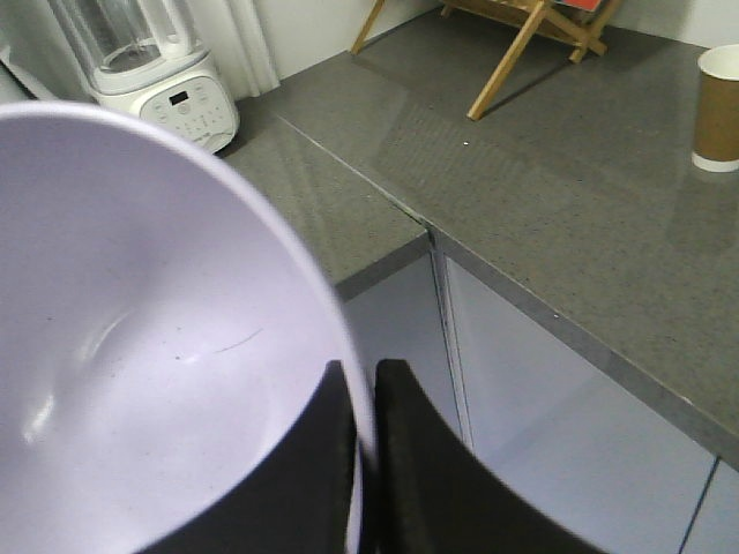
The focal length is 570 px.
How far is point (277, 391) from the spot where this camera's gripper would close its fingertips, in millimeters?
49

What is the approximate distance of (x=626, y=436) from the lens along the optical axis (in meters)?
0.626

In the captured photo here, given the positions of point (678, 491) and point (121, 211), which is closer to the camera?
point (121, 211)

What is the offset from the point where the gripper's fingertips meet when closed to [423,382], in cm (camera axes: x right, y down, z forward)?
(9.6, 18.6, 85.8)

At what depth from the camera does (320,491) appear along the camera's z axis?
0.070m

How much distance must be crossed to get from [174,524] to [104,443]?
31mm

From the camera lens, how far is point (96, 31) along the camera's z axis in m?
0.979

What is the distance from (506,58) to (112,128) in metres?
0.874

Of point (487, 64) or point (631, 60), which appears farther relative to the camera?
point (487, 64)

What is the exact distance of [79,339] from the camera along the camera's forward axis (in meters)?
0.168

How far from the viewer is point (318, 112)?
1082 mm

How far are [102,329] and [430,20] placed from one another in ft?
4.236

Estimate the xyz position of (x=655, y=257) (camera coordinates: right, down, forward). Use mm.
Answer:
(318, 1, 633)

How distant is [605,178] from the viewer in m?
0.753

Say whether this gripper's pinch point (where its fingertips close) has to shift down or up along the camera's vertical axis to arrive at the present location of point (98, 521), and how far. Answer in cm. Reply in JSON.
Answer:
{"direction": "down", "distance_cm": 4.1}

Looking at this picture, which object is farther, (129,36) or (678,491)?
(129,36)

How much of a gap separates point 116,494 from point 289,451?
0.105m

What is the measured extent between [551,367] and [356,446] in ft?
2.112

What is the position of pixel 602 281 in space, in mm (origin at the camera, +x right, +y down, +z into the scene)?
(256, 26, 623)

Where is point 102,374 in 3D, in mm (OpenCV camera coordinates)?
(-78, 35, 169)

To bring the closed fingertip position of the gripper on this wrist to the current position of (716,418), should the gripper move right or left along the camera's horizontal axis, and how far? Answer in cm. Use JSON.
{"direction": "right", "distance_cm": 29.6}

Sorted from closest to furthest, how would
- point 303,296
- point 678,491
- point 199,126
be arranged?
1. point 303,296
2. point 678,491
3. point 199,126

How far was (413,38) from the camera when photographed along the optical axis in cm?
125.2

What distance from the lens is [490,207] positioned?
75.7cm

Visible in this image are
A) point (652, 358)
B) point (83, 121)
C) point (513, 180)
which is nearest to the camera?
point (83, 121)

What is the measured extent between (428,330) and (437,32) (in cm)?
69.5

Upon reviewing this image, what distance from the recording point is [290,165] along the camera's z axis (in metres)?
0.952
